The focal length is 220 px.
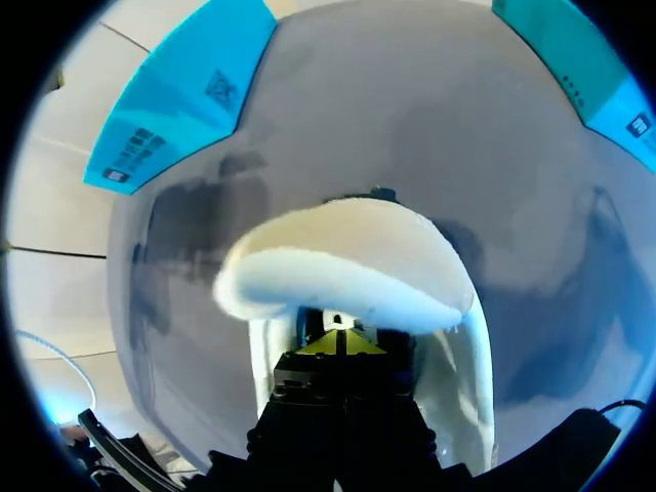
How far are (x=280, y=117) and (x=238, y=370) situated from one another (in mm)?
250

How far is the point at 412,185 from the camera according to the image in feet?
0.459

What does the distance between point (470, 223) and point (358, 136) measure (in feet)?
0.350

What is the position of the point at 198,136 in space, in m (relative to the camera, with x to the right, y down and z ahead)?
(-0.166, -0.132, 0.180)

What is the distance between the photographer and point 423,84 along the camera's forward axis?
0.141m

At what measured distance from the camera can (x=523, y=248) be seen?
0.114m

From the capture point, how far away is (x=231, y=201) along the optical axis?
0.182 meters

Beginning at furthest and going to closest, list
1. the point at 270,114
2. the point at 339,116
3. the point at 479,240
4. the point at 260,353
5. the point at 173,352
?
the point at 173,352
the point at 270,114
the point at 339,116
the point at 479,240
the point at 260,353

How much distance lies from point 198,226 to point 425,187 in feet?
0.724

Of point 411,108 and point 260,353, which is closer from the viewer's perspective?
point 260,353

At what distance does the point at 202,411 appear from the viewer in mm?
186

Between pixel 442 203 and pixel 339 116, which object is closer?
pixel 442 203

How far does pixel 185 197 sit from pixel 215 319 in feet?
0.499

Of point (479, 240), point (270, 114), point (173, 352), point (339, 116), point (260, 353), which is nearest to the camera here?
point (260, 353)

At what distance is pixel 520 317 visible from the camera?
4.37 inches

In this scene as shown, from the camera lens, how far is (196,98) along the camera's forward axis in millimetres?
129

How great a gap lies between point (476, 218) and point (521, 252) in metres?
0.044

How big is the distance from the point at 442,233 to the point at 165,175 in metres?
0.366

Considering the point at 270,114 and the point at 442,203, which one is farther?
the point at 270,114

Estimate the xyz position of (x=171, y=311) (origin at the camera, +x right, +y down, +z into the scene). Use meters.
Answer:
(-0.217, 0.075, 0.203)

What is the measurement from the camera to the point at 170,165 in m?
0.222

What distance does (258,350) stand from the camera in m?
0.066

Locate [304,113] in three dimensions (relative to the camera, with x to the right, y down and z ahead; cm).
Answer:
(-3.5, -12.9, 16.9)
